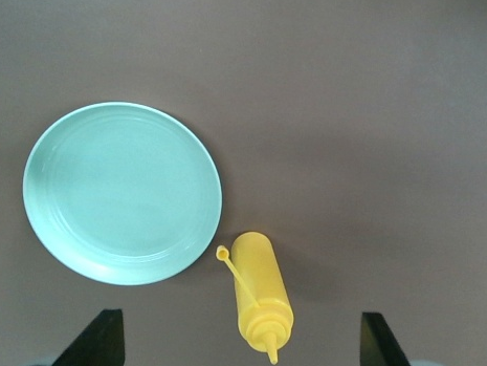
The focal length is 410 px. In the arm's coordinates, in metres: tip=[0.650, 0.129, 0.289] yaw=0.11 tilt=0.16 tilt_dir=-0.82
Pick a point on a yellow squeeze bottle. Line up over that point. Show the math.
Yellow squeeze bottle: at (261, 293)
Where the gripper would land: (234, 164)
Gap right in the image ≈ 0.019 m
Gap up in the image ≈ -0.087 m
Image right, in the arm's axes = (cos(yaw), sin(yaw)) = (cos(0.11), sin(0.11)) = (0.994, 0.110)
Image up, in the arm's axes = (-sin(yaw), cos(yaw)) = (-0.110, 0.994)
Move = gap right · image right + gap up · image up = 0.019 · (0.994, 0.110) + (-0.087) · (-0.110, 0.994) = (0.028, -0.084) m
New position = tip + move = (0.650, 0.129) + (0.028, -0.084) = (0.678, 0.045) m
Length of the move = √(0.028² + (-0.084)²) = 0.089 m
Lined up to begin with (within 0.02 m)? 0.089 ≥ 0.02, so no
